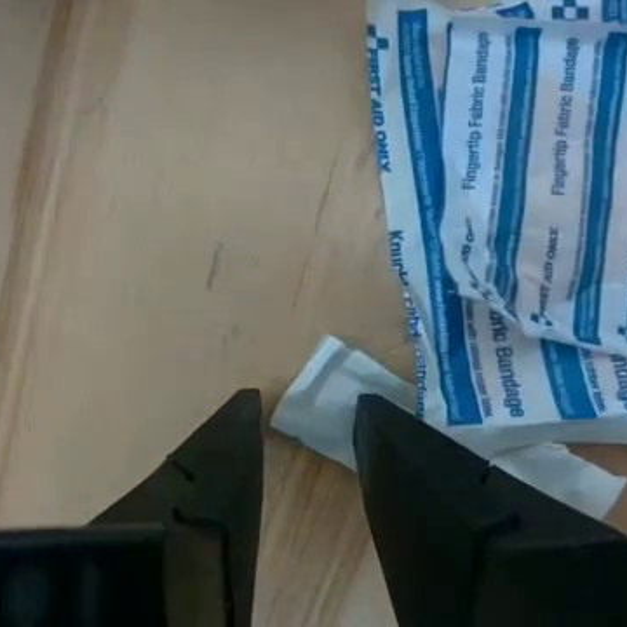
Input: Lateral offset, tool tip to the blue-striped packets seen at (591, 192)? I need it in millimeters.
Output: My estimate is 44 mm right.
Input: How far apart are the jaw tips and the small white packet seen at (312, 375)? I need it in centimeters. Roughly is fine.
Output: Something like 1 cm.
